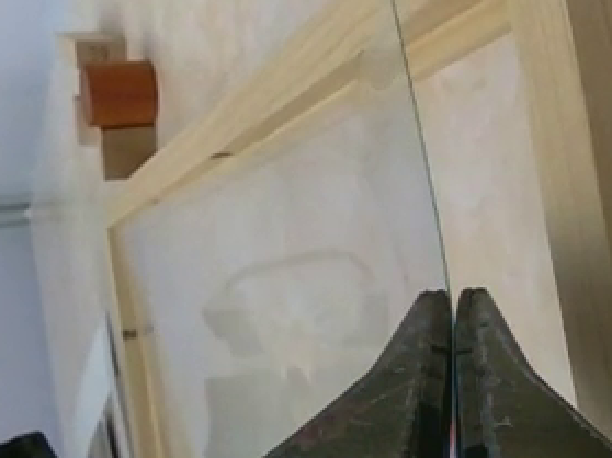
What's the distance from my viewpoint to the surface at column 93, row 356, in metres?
0.739 metres

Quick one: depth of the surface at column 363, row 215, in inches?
9.6 inches

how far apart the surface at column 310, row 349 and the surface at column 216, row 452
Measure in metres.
0.148 metres

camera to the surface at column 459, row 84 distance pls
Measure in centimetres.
19.2 centimetres

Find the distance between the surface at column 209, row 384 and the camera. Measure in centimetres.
41.7 centimetres

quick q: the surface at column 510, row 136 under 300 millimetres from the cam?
yes

